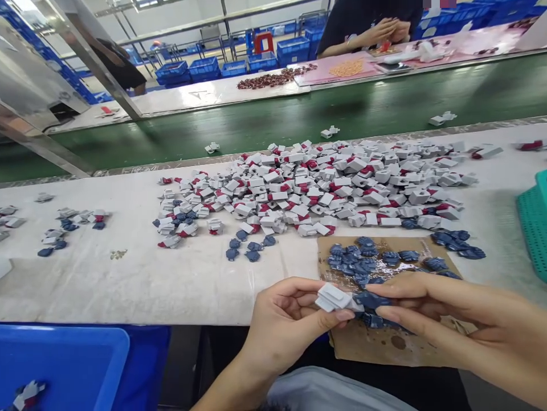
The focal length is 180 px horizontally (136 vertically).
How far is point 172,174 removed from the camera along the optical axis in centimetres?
41.3

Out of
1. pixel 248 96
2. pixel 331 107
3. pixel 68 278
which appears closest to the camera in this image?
pixel 68 278

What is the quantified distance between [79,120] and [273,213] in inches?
47.00

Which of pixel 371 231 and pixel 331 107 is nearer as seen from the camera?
pixel 371 231

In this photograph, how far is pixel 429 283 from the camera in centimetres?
13.5

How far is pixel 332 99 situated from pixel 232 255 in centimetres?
82.5

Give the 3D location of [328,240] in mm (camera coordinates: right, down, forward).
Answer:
(80, 71, 291)

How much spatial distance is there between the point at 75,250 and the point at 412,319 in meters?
0.496

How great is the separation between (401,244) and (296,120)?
2.275 feet

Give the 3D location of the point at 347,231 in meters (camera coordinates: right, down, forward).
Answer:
(0.111, 0.053, 0.301)

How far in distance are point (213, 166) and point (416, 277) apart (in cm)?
41.7

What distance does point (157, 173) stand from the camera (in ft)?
1.401

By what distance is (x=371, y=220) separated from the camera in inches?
11.70

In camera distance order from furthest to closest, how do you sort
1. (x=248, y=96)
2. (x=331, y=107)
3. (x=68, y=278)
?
(x=331, y=107) > (x=248, y=96) > (x=68, y=278)

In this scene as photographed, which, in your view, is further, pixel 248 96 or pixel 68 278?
pixel 248 96

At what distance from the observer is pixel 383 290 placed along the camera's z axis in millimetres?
149

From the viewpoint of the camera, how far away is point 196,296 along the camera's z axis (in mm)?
235

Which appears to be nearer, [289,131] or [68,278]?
[68,278]

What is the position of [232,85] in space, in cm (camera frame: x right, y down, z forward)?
(-18.9, -71.2, 80.0)

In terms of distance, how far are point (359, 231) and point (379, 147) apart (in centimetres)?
21.3

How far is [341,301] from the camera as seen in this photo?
14.9 centimetres

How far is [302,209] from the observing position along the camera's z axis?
288mm

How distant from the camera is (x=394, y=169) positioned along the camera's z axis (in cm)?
32.3
